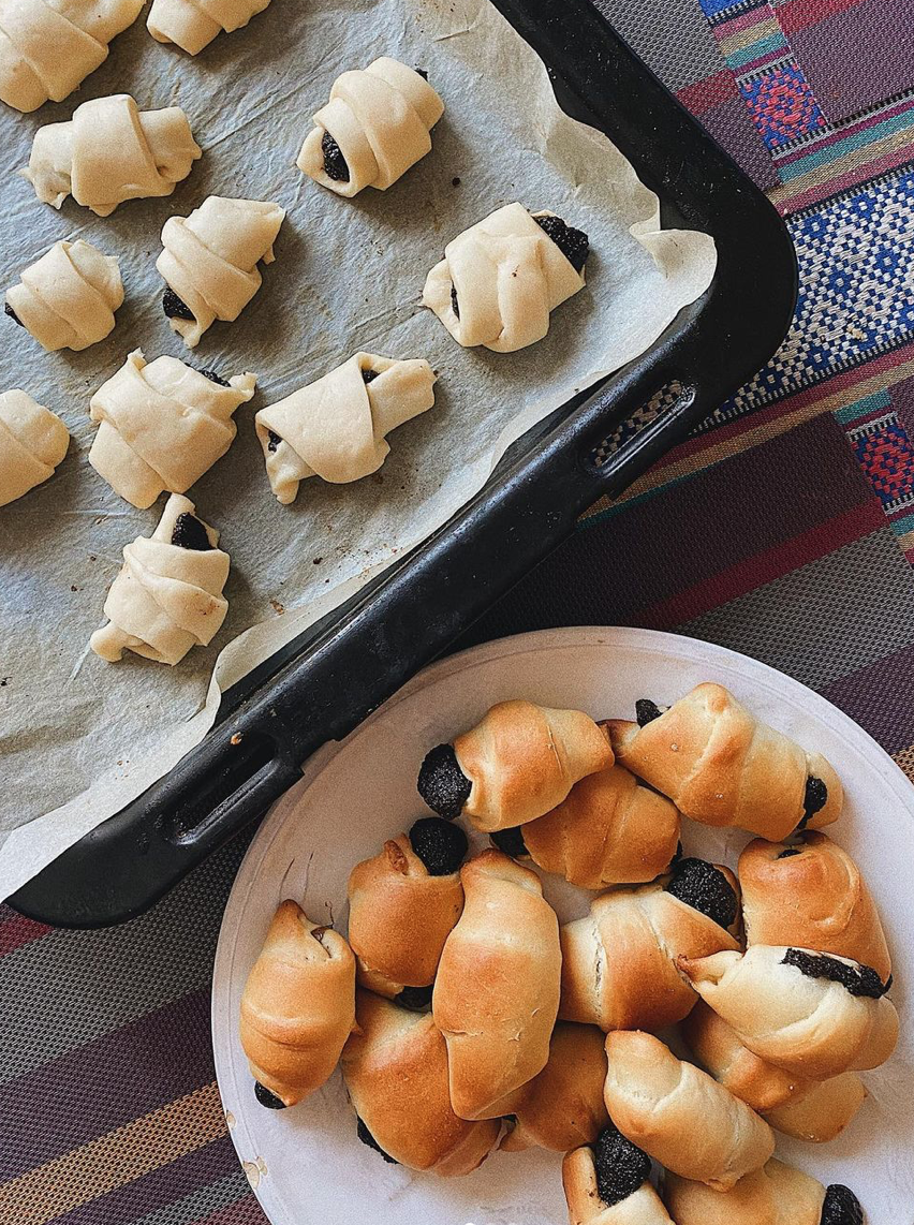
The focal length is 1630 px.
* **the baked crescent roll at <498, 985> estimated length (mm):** 88
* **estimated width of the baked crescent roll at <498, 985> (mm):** 41
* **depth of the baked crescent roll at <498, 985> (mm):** 545
